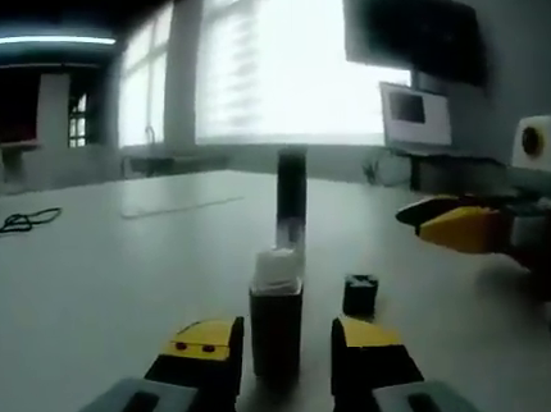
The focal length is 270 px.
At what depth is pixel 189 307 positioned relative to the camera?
0.207 metres

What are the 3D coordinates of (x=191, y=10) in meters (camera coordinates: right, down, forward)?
(-0.812, -1.894, 2.048)

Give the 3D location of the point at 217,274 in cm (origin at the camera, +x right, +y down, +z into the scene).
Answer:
(-6.0, 7.1, 27.0)

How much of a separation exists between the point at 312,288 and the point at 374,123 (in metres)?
1.190

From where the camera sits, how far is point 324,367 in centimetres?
13.9

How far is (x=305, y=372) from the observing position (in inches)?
5.31

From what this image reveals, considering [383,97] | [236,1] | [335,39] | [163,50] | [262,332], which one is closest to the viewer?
[262,332]

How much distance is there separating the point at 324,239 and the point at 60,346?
333mm

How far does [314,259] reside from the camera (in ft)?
1.011

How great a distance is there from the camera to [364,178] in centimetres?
130.3

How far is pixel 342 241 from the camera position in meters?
0.363

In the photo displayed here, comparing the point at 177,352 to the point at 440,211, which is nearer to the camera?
the point at 177,352

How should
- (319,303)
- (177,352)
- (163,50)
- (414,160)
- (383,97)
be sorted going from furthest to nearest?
1. (163,50)
2. (414,160)
3. (383,97)
4. (319,303)
5. (177,352)

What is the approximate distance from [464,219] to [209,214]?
0.429 meters

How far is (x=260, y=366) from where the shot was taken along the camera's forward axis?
0.406 ft

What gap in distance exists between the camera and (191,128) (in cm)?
224.6

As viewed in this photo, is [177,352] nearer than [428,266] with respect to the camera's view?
Yes

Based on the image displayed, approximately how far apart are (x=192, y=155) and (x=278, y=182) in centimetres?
216.5

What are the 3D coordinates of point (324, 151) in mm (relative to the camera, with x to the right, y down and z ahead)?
(269, -296, 1445)

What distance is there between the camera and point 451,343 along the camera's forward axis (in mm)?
146

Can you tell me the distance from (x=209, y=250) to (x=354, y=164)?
1152 millimetres

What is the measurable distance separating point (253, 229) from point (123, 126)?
3825mm

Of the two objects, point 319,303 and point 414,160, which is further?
point 414,160
